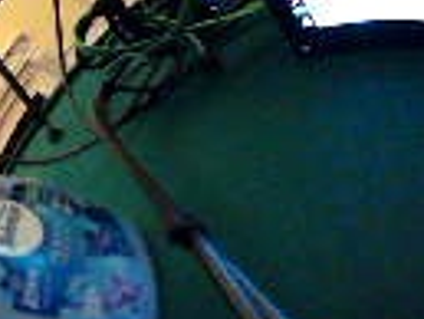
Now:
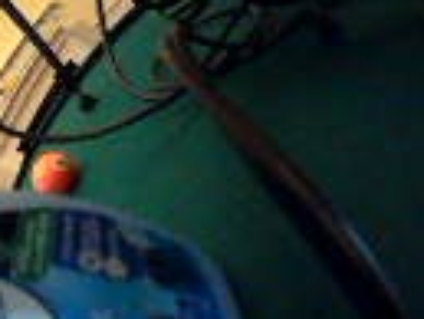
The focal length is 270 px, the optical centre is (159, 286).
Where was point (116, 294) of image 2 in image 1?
[67, 218]
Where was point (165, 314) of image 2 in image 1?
[91, 230]
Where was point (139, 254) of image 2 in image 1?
[81, 207]
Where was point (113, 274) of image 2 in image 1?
[66, 211]
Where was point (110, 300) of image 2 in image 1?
[63, 220]
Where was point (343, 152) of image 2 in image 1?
[206, 149]
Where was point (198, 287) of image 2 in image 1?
[113, 225]
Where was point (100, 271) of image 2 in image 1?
[59, 209]
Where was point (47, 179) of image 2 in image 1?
hidden
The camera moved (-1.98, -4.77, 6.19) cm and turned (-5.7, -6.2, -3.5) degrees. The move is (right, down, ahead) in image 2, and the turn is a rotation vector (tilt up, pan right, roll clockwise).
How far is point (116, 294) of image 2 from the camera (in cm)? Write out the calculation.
Same point in image 1: (67, 218)
Lens distortion: too large to triangulate
Depth ~ 6.2 cm
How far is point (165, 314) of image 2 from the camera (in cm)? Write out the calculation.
Same point in image 1: (91, 230)
Lens distortion: small
Corrected for the turn = (91, 230) rotated by (5.7, 6.2, 3.5) degrees = (124, 200)
Shift in y = 200 - 314 = -114 px
Pixels from centre = 200 - 286 = -86 px
Depth = (focal length * move down - pixels from centre * move ahead) / shift = (270 * (-4.77) - (-86) * 6.19) / (-114) = (-1287.9 - (-532.34)) / (-114) = -755.56 / (-114) = 6.6 cm
